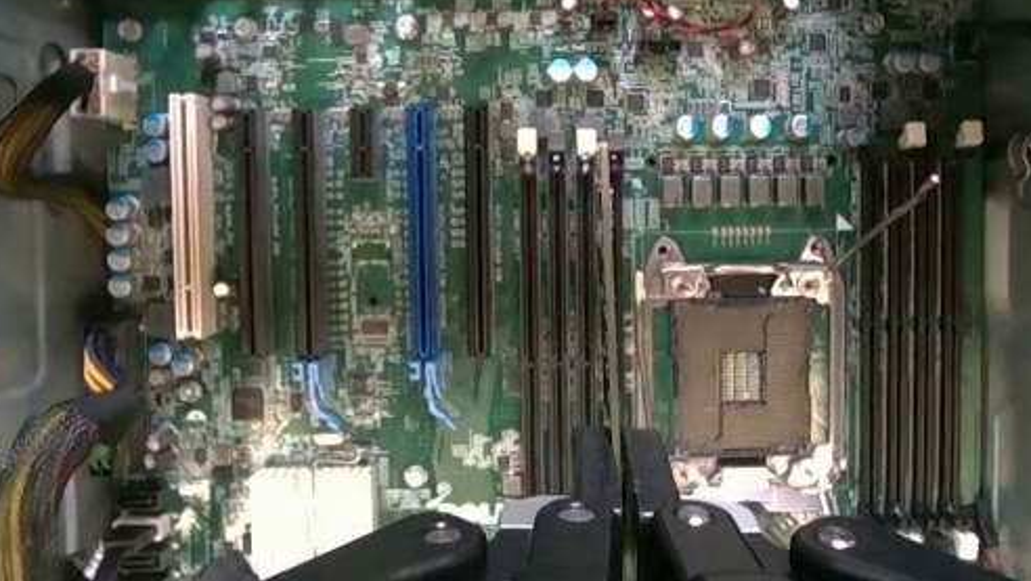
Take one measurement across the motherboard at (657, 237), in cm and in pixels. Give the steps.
Real size ≈ 32.1 cm
Edges: (109, 284), (979, 210)
Size in the image = √((979 − 109)² + (284 − 210)²) = 873 px
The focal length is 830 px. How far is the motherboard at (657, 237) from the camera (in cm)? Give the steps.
Distance = focal length × real size / size in the image = 830 × 32.1 / 873 = 30.5 cm
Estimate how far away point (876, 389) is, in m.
0.31
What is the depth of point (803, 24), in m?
0.30
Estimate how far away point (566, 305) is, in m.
0.30
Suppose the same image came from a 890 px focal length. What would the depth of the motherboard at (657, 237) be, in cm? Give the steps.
Distance = focal length × real size / size in the image = 890 × 32.1 / 873 = 32.7 cm
